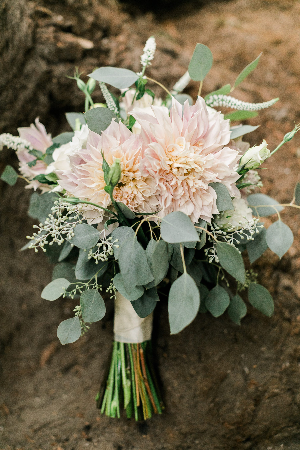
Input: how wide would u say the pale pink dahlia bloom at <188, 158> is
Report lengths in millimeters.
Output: 141
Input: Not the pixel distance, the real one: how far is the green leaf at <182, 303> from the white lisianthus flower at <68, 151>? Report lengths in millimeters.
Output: 230
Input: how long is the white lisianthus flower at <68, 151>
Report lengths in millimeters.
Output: 78
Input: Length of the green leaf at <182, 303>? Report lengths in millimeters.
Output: 59
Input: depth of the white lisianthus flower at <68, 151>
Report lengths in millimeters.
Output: 397
